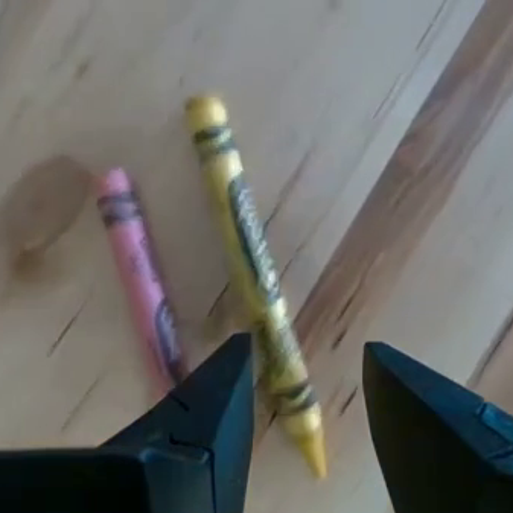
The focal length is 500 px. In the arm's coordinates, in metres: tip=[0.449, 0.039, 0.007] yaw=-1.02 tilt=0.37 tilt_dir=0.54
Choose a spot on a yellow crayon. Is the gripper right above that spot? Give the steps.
Yellow crayon: at (250, 259)
Going straight down, the gripper lands at: (316, 351)
Gap right in the image ≈ -0.017 m
Gap up in the image ≈ 0.022 m
Image right, in the arm's axes = (cos(yaw), sin(yaw)) = (cos(-1.02), sin(-1.02)) = (0.523, -0.852)
Image up, in the arm's axes = (-sin(yaw), cos(yaw)) = (0.852, 0.523)
Move = gap right × image right + gap up × image up = -0.017 × (0.523, -0.852) + 0.022 × (0.852, 0.523) = (0.010, 0.026) m
New position = tip + move = (0.449, 0.039) + (0.010, 0.026) = (0.459, 0.065) m
Length of the move = √(0.010² + 0.026²) = 0.028 m
Lined up (within 0.02 m)? 0.028 ≥ 0.02, so no
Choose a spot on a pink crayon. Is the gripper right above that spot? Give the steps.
Pink crayon: at (117, 203)
Going straight down, the gripper lands at: (316, 351)
Gap right in the image ≈ -0.048 m
Gap up in the image ≈ 0.035 m
Image right, in the arm's axes = (cos(yaw), sin(yaw)) = (cos(-1.02), sin(-1.02)) = (0.523, -0.852)
Image up, in the arm's axes = (-sin(yaw), cos(yaw)) = (0.852, 0.523)
Move = gap right × image right + gap up × image up = -0.048 × (0.523, -0.852) + 0.035 × (0.852, 0.523) = (0.005, 0.059) m
New position = tip + move = (0.449, 0.039) + (0.005, 0.059) = (0.454, 0.098) m
Length of the move = √(0.005² + 0.059²) = 0.059 m
Lined up (within 0.02 m)? 0.059 ≥ 0.02, so no
